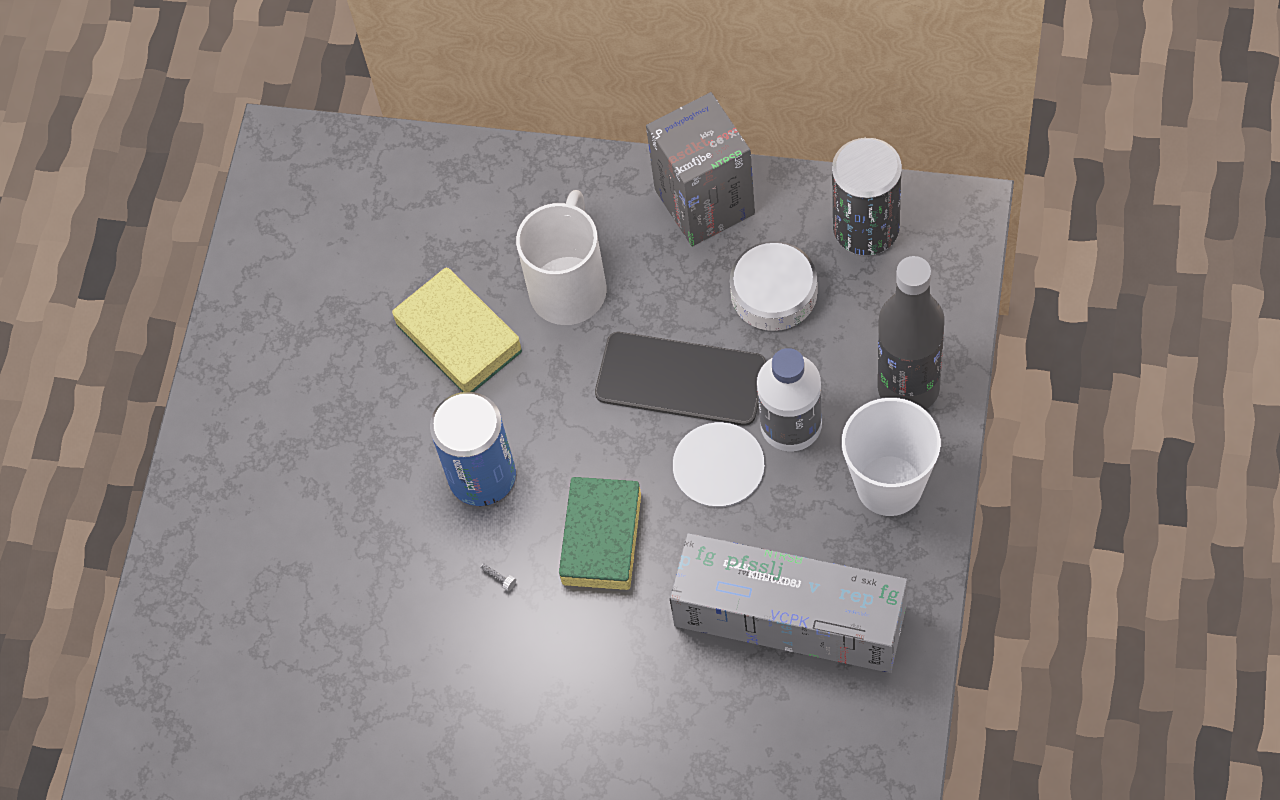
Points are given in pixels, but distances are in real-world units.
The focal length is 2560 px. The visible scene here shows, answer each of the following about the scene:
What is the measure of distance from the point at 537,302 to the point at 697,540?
0.318 m

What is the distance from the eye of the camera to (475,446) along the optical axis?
2.337 metres

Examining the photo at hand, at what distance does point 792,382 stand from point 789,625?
22.4cm

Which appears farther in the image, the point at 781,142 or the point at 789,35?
the point at 781,142

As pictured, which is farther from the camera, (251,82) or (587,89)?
(251,82)

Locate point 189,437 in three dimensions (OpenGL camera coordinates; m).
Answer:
(-0.440, -0.037, -2.500)

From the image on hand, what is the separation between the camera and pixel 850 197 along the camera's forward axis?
2.433m

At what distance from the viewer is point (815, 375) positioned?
2.369 m

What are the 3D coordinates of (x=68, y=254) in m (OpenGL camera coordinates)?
(-0.813, 0.207, -3.642)

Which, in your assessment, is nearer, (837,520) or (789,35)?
(837,520)

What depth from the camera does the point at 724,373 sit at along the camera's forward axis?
2477 millimetres

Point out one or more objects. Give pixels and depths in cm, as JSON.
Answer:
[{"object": "mug", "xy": [562, 261], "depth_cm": 254.9}, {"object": "box", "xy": [701, 168], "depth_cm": 244.3}]

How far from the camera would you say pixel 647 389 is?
2.476 metres

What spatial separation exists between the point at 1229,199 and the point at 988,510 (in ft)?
1.903

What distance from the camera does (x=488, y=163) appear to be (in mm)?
2610

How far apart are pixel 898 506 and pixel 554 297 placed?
390mm

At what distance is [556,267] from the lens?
2547 mm

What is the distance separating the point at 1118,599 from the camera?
3298 millimetres
